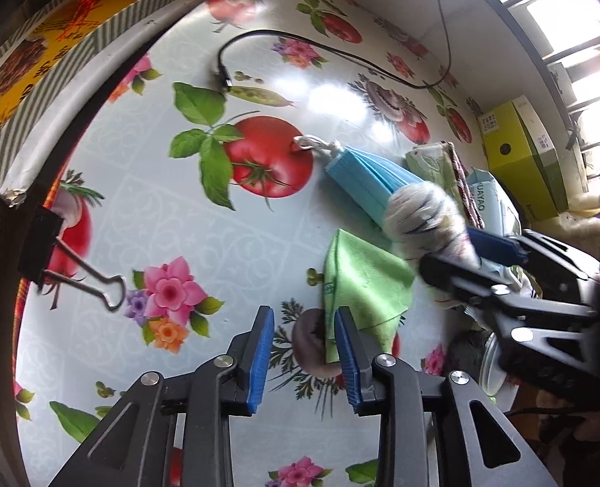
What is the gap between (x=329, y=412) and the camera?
6.18 inches

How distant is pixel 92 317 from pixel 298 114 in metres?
0.211

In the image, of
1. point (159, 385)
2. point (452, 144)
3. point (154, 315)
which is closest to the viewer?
point (159, 385)

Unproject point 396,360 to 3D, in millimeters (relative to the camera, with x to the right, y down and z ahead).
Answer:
(34, 41, 75)

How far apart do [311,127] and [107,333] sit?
21.0 centimetres

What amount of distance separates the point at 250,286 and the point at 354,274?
73 millimetres

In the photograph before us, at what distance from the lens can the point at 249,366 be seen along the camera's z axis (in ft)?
0.248

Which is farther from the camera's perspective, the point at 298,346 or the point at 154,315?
the point at 298,346

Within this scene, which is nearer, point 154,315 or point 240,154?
point 154,315

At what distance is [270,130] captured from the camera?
0.173 m

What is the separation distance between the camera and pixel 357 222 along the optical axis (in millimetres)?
191

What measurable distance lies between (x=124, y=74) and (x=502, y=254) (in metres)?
0.301

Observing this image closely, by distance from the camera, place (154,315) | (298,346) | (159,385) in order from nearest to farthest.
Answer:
(159,385), (154,315), (298,346)

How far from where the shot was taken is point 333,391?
161mm

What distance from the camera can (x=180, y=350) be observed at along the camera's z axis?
0.128 m

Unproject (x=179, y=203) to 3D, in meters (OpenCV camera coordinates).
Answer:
(-0.075, -0.025, 0.141)

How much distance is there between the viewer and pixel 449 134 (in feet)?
0.950

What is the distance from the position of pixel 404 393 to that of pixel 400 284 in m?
0.146

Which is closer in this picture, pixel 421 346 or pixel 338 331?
pixel 338 331

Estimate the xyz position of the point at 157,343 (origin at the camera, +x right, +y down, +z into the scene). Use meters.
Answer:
(-0.086, 0.059, 0.123)

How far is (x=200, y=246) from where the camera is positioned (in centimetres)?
14.3

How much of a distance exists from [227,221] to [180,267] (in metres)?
0.041

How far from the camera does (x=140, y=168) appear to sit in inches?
5.20
